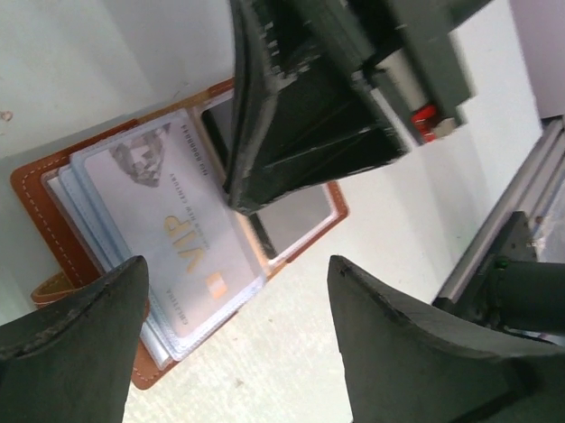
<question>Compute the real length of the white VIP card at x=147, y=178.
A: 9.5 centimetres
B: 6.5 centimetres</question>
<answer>A</answer>
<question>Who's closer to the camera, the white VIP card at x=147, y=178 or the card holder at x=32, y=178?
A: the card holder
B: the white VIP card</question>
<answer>A</answer>
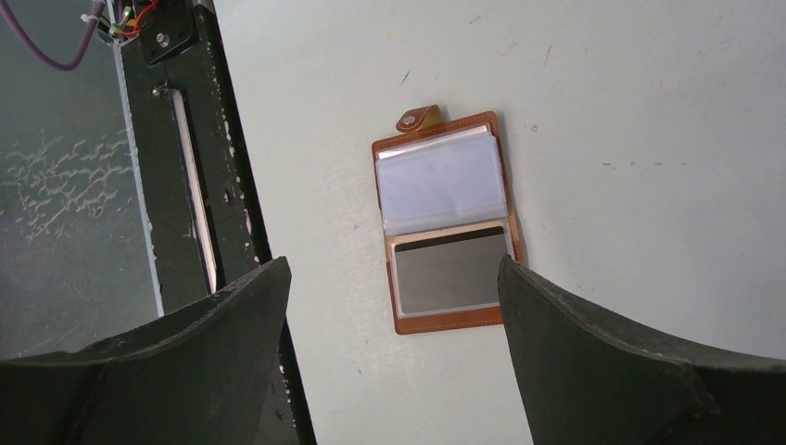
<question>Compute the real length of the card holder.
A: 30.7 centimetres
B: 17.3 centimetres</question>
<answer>B</answer>
